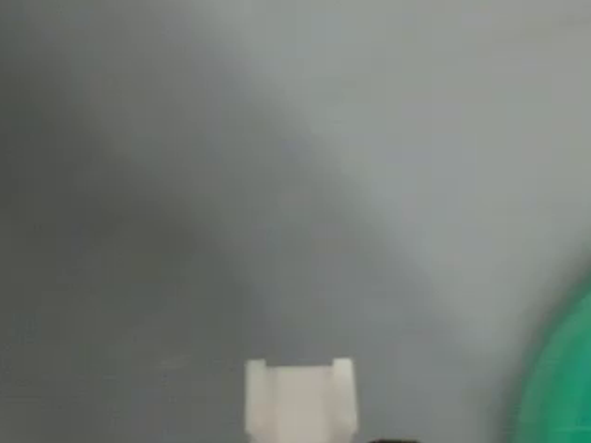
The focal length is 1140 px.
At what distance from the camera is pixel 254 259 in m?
0.195

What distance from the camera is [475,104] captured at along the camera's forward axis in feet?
0.622

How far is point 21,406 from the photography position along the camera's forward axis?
0.199 metres

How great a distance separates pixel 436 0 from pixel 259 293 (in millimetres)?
57

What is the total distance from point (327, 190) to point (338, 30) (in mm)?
27

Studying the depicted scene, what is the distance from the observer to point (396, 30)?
0.185m

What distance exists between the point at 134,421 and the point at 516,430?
0.225 feet

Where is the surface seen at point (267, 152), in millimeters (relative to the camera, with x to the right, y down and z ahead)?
(-5, -11, 189)

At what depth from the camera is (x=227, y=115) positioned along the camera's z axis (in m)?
0.187

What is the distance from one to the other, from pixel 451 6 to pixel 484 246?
0.137ft

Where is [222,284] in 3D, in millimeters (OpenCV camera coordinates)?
(-13, 11, 196)

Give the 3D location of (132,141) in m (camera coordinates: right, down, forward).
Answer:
(-0.027, -0.013, 0.187)

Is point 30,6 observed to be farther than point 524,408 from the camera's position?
No

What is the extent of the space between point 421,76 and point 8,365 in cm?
8.6

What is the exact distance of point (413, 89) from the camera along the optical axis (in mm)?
188

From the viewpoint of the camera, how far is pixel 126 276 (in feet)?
0.636

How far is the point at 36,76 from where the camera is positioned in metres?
0.182

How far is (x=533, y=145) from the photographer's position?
19.2cm

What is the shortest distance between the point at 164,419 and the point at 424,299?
2.00 inches
